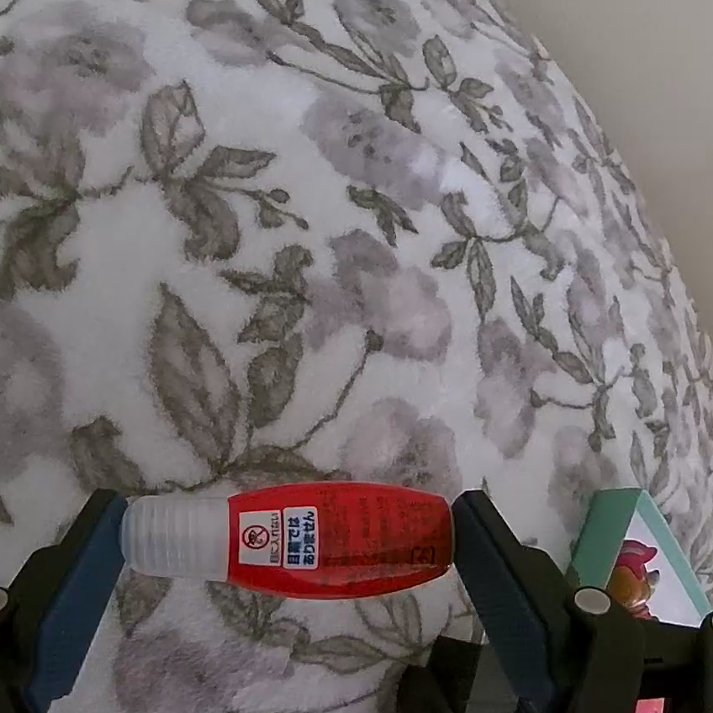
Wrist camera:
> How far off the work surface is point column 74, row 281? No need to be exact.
0 inches
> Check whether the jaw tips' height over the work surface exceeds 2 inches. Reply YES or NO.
NO
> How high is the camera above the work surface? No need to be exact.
6 inches
